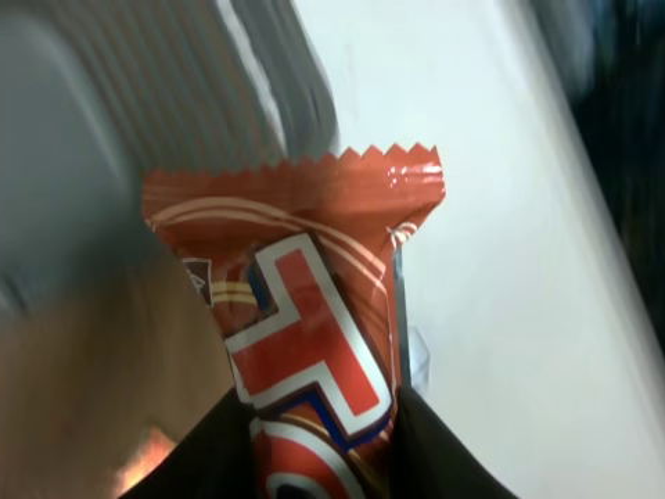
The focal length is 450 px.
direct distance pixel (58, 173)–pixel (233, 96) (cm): 19
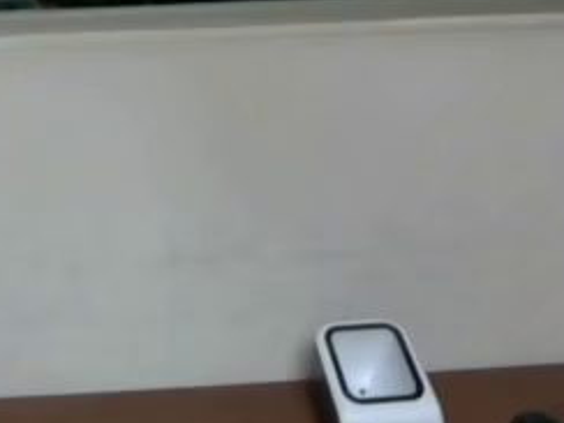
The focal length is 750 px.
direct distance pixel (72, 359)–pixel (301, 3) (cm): 41
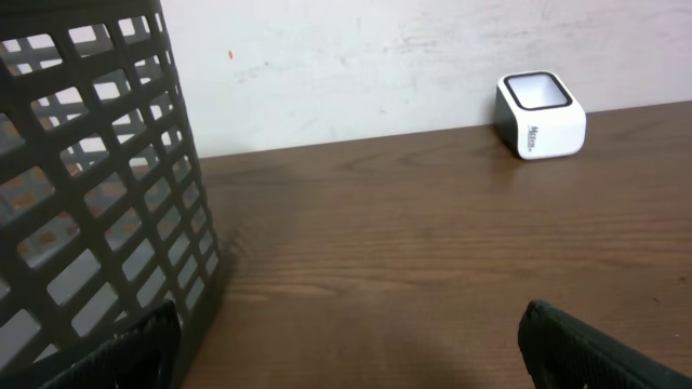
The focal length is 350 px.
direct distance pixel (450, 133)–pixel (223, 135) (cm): 39
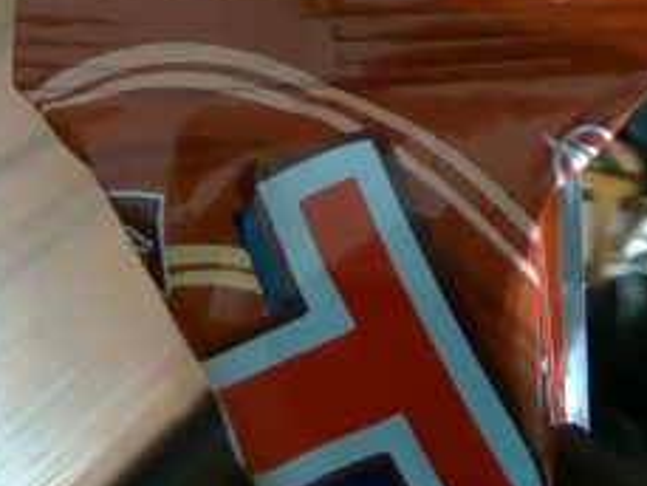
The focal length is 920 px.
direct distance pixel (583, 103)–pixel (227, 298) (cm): 3
